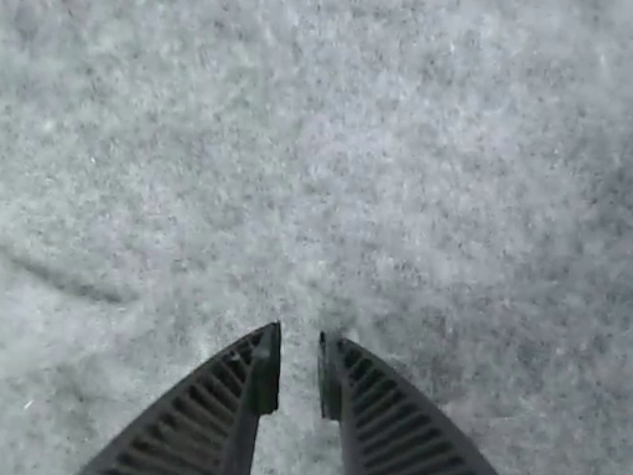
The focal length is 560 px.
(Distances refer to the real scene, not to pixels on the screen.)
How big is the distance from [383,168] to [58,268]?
99 millimetres

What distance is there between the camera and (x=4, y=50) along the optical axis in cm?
18.4

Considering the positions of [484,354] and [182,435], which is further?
[484,354]

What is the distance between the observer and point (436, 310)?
0.16m

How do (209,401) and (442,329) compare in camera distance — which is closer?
(209,401)

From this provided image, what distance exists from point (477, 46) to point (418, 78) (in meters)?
0.02

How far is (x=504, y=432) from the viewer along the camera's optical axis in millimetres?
148

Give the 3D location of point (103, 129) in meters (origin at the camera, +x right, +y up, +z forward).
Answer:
(-0.065, 0.033, 0.176)

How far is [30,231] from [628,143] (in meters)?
0.18

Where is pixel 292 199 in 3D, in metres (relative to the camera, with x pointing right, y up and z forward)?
(-0.007, 0.011, 0.168)

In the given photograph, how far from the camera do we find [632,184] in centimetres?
16.3

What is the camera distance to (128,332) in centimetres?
15.9

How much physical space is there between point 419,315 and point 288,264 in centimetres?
4.1

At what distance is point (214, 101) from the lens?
17.7 cm

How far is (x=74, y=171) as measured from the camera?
17.3 cm

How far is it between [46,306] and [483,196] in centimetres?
13.0

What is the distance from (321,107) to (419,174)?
3.7 cm

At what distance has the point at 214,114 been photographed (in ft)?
0.58

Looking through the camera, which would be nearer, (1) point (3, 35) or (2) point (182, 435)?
(2) point (182, 435)

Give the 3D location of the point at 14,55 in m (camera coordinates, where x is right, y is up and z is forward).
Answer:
(-0.096, 0.058, 0.183)

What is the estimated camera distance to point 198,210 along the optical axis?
0.551ft
